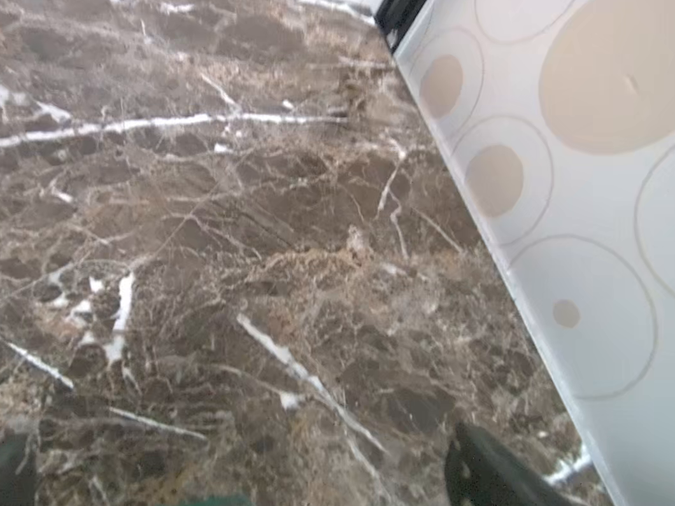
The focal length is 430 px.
### Tell me how far it is between the point at (236, 365) and the point at (377, 227). [centimetres] Roughly is fine. Number only.
13

### depth of the point at (348, 333)
[centimetres] Roughly is fine. Number only.
23

### Is the point at (367, 408) at a shallower depth than the point at (414, 223)? Answer yes or no.
Yes

### Checking: how far is the point at (377, 227) from my camera right now in centimetres? Roughly is fine. Number only.
28

